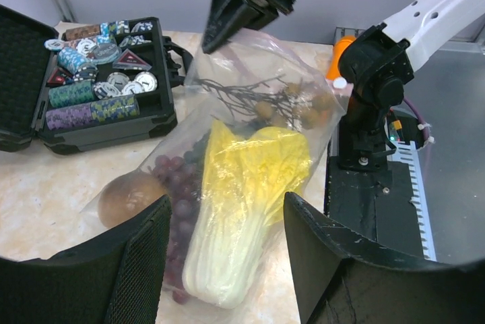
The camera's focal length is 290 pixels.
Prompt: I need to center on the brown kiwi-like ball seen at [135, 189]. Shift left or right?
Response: left

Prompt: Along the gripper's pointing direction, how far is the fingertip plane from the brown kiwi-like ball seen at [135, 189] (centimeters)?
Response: 10.1 cm

